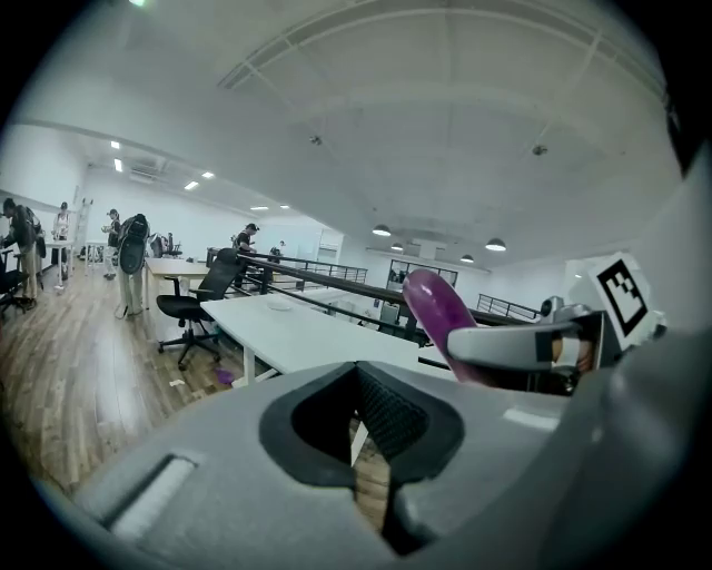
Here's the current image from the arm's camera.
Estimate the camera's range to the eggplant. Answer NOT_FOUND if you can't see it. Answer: 14 centimetres
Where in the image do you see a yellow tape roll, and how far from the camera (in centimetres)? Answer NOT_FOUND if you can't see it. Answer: NOT_FOUND
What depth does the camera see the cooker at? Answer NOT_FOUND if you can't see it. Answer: NOT_FOUND
